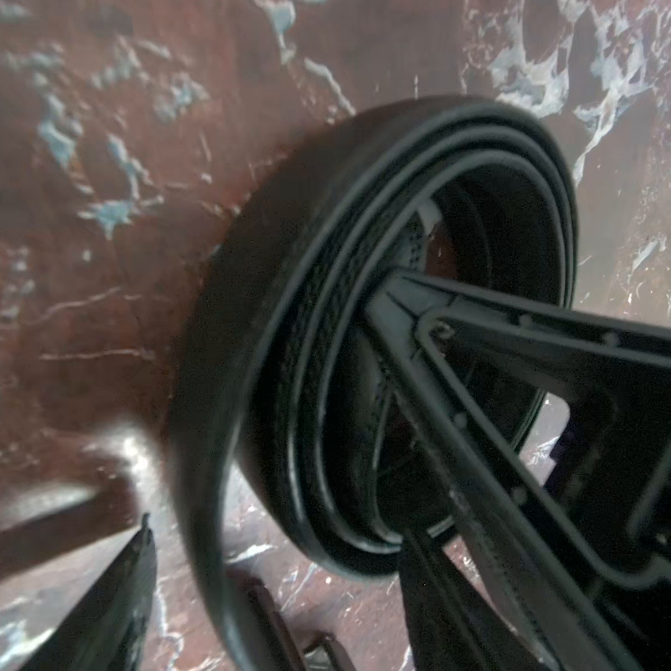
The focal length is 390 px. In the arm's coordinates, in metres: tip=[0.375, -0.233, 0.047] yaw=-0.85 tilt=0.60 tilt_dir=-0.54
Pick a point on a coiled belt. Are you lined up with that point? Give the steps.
Coiled belt: pixel (451, 167)
Spot straight below the gripper: (277, 538)
Gap right in the picture ≈ 0.044 m
Gap up in the picture ≈ 0.082 m
Picture right, in the arm's axes = (cos(yaw), sin(yaw)) = (cos(-0.85), sin(-0.85)) = (0.660, -0.751)
Picture up, in the arm's axes = (-sin(yaw), cos(yaw)) = (0.751, 0.660)
Move = gap right × picture right + gap up × picture up = 0.044 × (0.660, -0.751) + 0.082 × (0.751, 0.660) = (0.091, 0.021) m
Goal = tip + move = (0.375, -0.233) + (0.091, 0.021) = (0.466, -0.212) m
Distance to move = √(0.091² + 0.021²) = 0.093 m
Lined up (within 0.02 m)? 0.093 ≥ 0.02, so no
